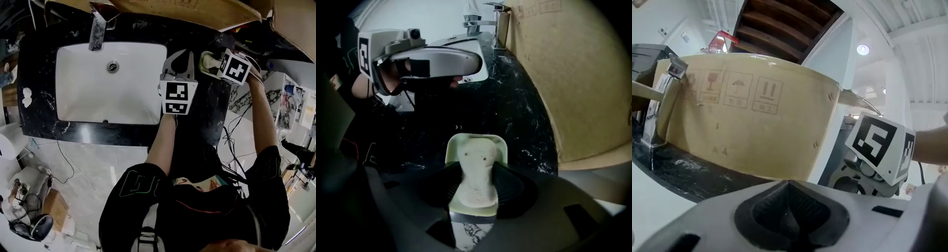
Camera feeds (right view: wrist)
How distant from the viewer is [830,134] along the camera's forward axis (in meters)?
0.56

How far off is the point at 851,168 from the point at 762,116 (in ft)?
0.64

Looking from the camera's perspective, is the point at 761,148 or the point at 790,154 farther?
the point at 790,154

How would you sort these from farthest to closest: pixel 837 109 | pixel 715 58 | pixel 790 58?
1. pixel 790 58
2. pixel 837 109
3. pixel 715 58

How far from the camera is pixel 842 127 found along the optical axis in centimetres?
75.0

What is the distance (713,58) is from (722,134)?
0.557ft

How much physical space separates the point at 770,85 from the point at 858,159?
202 millimetres

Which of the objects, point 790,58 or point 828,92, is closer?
point 828,92

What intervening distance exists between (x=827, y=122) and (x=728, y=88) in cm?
23.4

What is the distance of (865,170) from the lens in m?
0.11

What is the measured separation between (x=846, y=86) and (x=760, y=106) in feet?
2.19

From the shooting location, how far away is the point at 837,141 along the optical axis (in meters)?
0.75

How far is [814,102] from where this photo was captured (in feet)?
0.68

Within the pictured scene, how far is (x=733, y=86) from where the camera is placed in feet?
0.54

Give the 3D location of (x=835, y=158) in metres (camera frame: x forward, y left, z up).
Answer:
(0.713, -0.376, -0.268)

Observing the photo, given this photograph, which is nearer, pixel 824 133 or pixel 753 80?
pixel 753 80

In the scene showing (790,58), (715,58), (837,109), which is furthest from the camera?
(790,58)

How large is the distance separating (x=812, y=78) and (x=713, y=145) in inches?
10.45

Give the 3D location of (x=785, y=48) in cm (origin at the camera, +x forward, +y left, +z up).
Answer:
(138.3, 6.7, 132.3)

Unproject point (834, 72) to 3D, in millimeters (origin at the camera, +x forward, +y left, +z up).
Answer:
(732, -385, 470)

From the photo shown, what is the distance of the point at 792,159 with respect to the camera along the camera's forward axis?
22.8 cm

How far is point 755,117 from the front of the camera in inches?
7.29

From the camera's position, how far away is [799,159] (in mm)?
234
